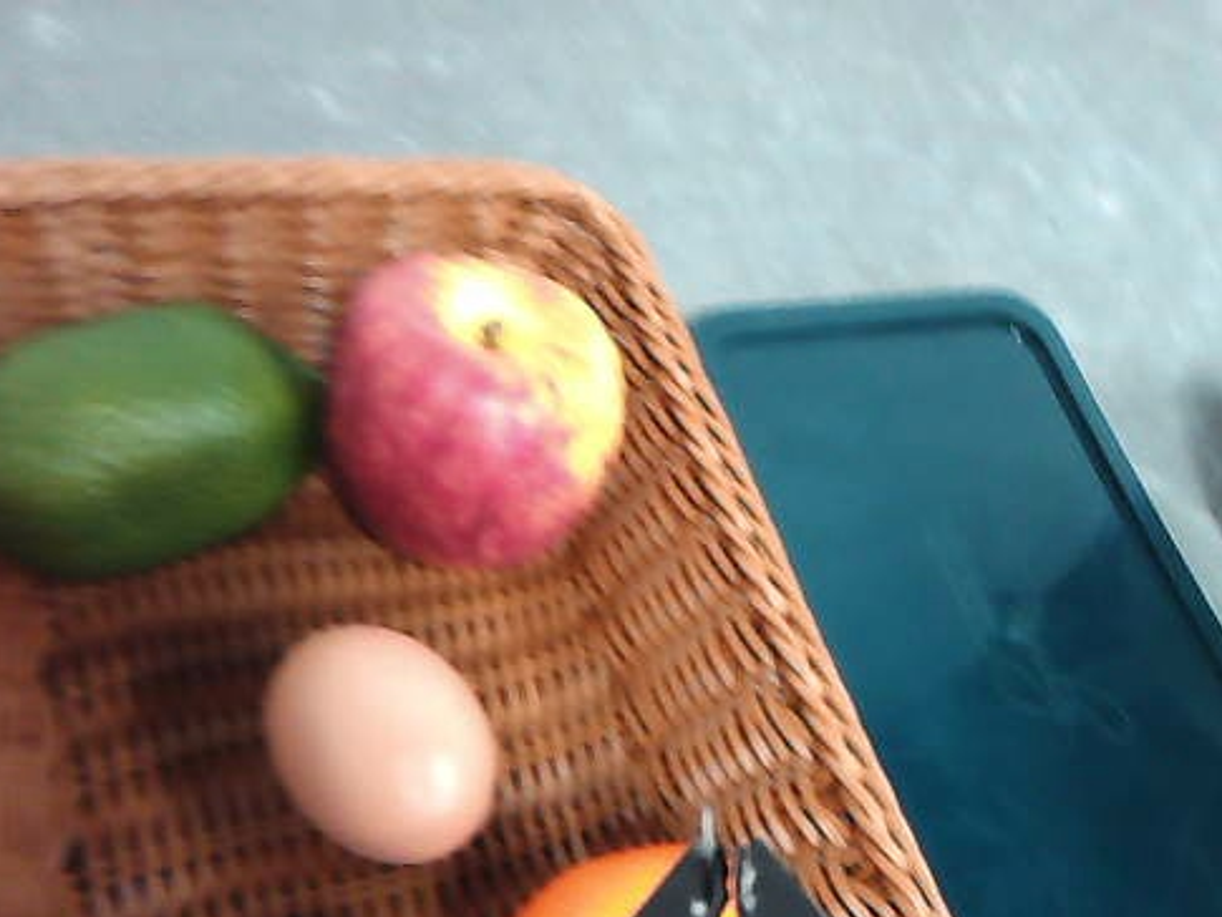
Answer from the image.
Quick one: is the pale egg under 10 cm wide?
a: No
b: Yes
b
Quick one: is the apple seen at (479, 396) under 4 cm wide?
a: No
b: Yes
a
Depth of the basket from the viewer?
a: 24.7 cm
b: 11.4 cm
a
